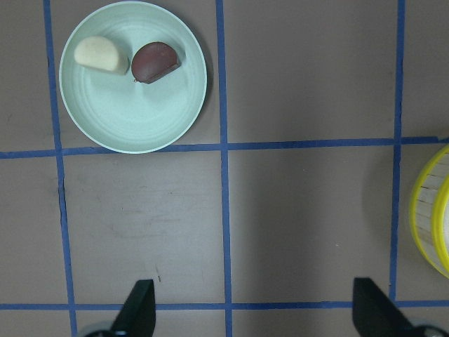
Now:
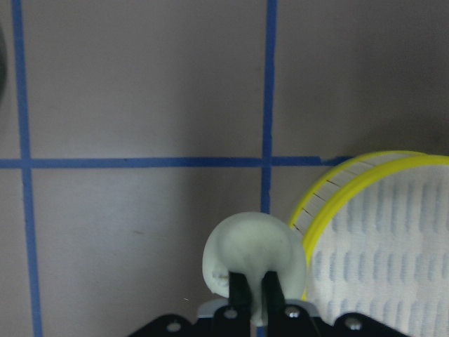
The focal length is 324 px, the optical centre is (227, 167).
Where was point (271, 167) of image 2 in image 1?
[401, 145]
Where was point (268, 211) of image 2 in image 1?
[398, 178]
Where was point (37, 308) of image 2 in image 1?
[226, 252]
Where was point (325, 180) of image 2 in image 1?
[443, 153]
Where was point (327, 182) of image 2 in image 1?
[446, 154]
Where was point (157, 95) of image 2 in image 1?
[318, 95]
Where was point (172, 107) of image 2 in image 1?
[329, 104]
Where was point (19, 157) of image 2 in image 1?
[219, 142]
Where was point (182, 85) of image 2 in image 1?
[337, 87]
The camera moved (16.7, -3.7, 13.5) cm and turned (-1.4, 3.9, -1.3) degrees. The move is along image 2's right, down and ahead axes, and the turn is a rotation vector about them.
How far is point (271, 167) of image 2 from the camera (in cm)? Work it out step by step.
Match in image 1: (401, 145)
Lens distortion: small
With the camera's turn undone = (401, 145) rotated by (1.4, -3.9, 1.3) degrees = (374, 141)
Parallax in x = 374 - 271 = 103 px
Pixels from centre = 374 - 227 = 147 px
Depth = (focal length * move right - pixels from centre * move ahead) / parallax = (324 * 16.7 - 147 * 13.5) / 103 = (5410.8 - 1984.5) / 103 = 3426.3 / 103 = 33.3 cm
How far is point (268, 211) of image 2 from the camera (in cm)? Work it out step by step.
Match in image 1: (398, 178)
Lens distortion: small
With the camera's turn undone = (398, 178) rotated by (1.4, -3.9, 1.3) degrees = (370, 173)
Parallax in x = 370 - 268 = 102 px
Pixels from centre = 370 - 227 = 143 px
Depth = (focal length * move right - pixels from centre * move ahead) / parallax = (324 * 16.7 - 143 * 13.5) / 102 = (5410.8 - 1930.5) / 102 = 3480.3 / 102 = 34.1 cm
